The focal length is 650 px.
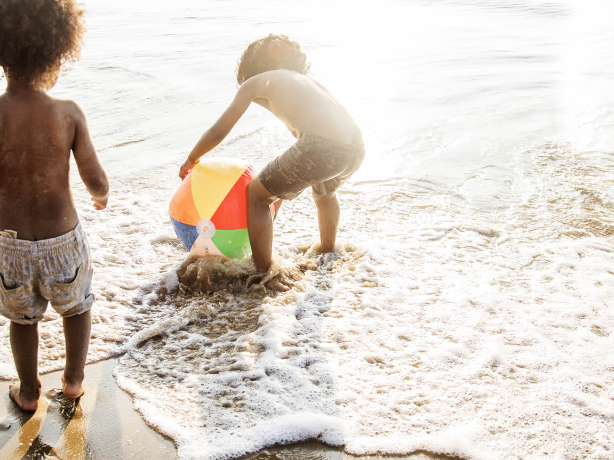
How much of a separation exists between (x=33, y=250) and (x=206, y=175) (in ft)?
5.67

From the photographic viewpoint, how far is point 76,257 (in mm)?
2839

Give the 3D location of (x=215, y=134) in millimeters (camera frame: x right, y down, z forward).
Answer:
(-558, -583, 3932)

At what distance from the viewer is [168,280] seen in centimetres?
443

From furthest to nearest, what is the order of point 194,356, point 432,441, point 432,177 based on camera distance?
point 432,177, point 194,356, point 432,441

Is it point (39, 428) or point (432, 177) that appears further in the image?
point (432, 177)

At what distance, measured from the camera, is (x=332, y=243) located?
4875 mm

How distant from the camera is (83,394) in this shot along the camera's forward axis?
10.6 ft

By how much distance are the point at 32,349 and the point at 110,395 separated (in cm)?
52

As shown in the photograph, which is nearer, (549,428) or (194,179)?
(549,428)

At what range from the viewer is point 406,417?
3.23m

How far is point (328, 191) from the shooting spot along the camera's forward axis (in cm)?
459

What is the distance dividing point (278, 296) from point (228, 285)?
340 mm

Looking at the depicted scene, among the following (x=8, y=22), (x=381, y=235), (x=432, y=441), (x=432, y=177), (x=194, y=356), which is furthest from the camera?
(x=432, y=177)

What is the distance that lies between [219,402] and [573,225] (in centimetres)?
345

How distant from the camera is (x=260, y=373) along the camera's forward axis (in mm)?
3509

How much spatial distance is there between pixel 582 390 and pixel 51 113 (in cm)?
290

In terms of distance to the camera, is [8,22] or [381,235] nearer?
[8,22]

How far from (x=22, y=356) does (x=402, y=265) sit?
275 centimetres

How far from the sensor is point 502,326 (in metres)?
4.05

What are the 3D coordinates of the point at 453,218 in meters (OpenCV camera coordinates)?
(1.22, -0.10, 5.61)

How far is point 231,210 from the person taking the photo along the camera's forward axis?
420 centimetres

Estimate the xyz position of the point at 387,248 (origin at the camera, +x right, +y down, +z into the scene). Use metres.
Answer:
(0.60, 0.14, 5.04)
